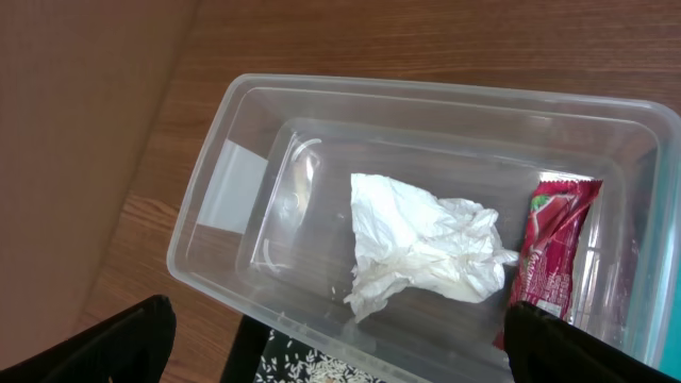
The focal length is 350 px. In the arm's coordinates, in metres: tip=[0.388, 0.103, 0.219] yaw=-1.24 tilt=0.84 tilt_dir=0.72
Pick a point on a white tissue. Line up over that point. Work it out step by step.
White tissue: pixel (429, 248)
Spot straight below the gripper: (442, 305)
Error right in the picture ~ -0.002 m
Error up in the picture ~ 0.043 m
Picture right, in the arm's axes = (cos(yaw), sin(yaw)) = (cos(-1.24), sin(-1.24)) = (0.325, -0.946)
Picture up, in the arm's axes = (-sin(yaw), cos(yaw)) = (0.946, 0.325)
Move = error right * picture right + error up * picture up = -0.002 * (0.325, -0.946) + 0.043 * (0.946, 0.325) = (0.040, 0.016) m
Target = tip + move = (0.388, 0.103) + (0.040, 0.016) = (0.428, 0.119) m
Length of the move = sqrt(0.040**2 + 0.016**2) = 0.043 m
Lined up already (within 0.02 m)? 0.043 >= 0.02, so no
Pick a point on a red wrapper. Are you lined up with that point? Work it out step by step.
Red wrapper: pixel (561, 198)
Spot straight below the gripper: (442, 305)
Error right in the picture ~ 0.095 m
Error up in the picture ~ 0.077 m
Picture right, in the arm's axes = (cos(yaw), sin(yaw)) = (cos(-1.24), sin(-1.24)) = (0.325, -0.946)
Picture up, in the arm's axes = (-sin(yaw), cos(yaw)) = (0.946, 0.325)
Move = error right * picture right + error up * picture up = 0.095 * (0.325, -0.946) + 0.077 * (0.946, 0.325) = (0.104, -0.065) m
Target = tip + move = (0.388, 0.103) + (0.104, -0.065) = (0.492, 0.038) m
Length of the move = sqrt(0.104**2 + (-0.065)**2) = 0.123 m
Lined up (within 0.02 m)? 0.123 >= 0.02, so no
